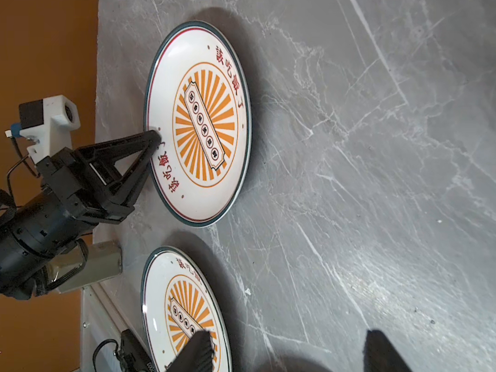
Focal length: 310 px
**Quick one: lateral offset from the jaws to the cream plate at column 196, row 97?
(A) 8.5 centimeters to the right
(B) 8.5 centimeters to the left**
B

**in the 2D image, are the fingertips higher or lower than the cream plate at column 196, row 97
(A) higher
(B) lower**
B

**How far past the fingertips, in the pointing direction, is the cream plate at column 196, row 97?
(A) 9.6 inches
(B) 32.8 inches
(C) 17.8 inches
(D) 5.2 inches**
A

